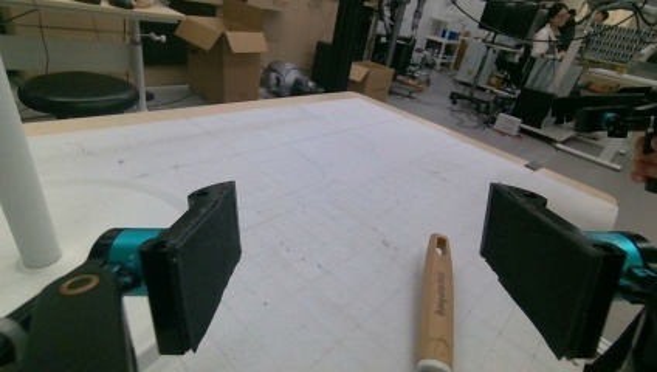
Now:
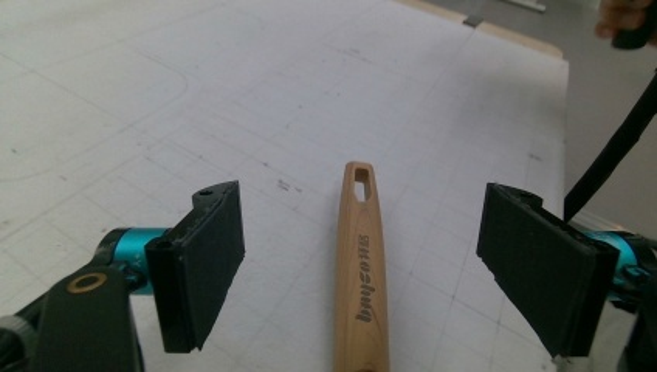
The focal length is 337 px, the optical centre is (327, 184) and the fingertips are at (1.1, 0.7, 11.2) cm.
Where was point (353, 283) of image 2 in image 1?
[434, 294]
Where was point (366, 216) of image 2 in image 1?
[443, 262]
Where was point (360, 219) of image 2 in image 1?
[439, 263]
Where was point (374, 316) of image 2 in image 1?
[446, 315]
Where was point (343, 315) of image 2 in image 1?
[426, 311]
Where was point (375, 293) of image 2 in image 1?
[447, 303]
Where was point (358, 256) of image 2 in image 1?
[438, 282]
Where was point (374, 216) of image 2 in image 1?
[448, 264]
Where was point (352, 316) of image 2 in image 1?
[432, 311]
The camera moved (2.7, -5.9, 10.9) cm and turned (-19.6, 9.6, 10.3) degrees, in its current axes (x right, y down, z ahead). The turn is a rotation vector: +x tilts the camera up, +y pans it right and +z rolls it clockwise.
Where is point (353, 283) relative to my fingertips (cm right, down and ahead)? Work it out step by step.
Match in image 1: (434, 294)
Lens distortion: small
With the camera's turn undone = (434, 294) rotated by (19.6, -9.6, -10.3) degrees = (378, 159)
Shift in y = 159 - 283 = -124 px
Pixels from centre = 159 - 184 = -25 px
Depth = (focal length * move down - pixels from centre * move ahead) / shift = (337 * (-5.9) - (-25) * 10.9) / (-124) = (-1988.3 - (-272.5)) / (-124) = -1715.8 / (-124) = 13.8 cm
Right of the camera = (x - centre x) * depth / focal length = (353 - 327) * 13.8 / 337 = 1.1 cm
Down from the camera = (y - centre y) * depth / focal length = (283 - 184) * 13.8 / 337 = 4.1 cm
From the fingertips = (right, down, depth) - fingertips = (1.1, 4.1, 13.8) - (1.1, 0.7, 11.2) = (0.0, 3.4, 2.6) cm
Would the fingertips close on that exact spot? no
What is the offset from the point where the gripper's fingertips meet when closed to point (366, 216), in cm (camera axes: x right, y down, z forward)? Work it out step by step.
Match in image 1: (443, 262)
Lens distortion: small
With the camera's turn undone = (443, 262) rotated by (19.6, -9.6, -10.3) degrees = (383, 129)
Shift in y = 129 - 216 = -87 px
Pixels from centre = 129 - 184 = -55 px
Depth = (focal length * move down - pixels from centre * move ahead) / shift = (337 * (-5.9) - (-55) * 10.9) / (-87) = (-1988.3 - (-599.5)) / (-87) = -1388.8 / (-87) = 16.0 cm
Right of the camera = (x - centre x) * depth / focal length = (366 - 327) * 16.0 / 337 = 1.9 cm
Down from the camera = (y - centre y) * depth / focal length = (216 - 184) * 16.0 / 337 = 1.5 cm
From the fingertips = (right, down, depth) - fingertips = (1.9, 1.5, 16.0) - (1.1, 0.7, 11.2) = (0.8, 0.8, 4.8) cm
Would the fingertips close on that exact spot? no
